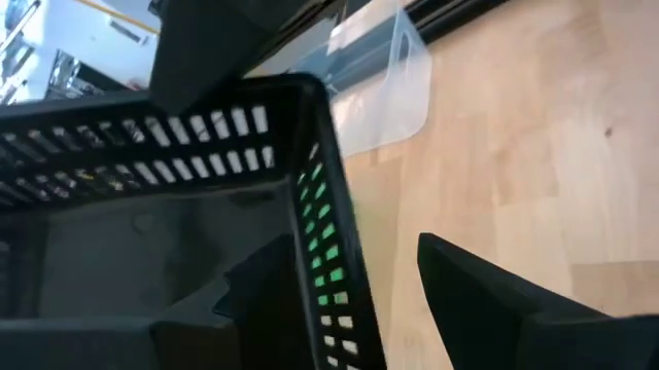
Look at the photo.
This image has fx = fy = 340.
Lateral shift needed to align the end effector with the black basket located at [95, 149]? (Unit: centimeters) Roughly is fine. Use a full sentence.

The sideways correction needed to align the end effector with the black basket is 11 cm to the left.

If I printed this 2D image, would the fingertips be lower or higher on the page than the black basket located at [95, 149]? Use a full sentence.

The fingertips are lower in the 2D image.

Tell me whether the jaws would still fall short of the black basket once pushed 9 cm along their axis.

no

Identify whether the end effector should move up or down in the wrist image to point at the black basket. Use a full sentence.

In image space, the end effector points at the black basket after moving up.

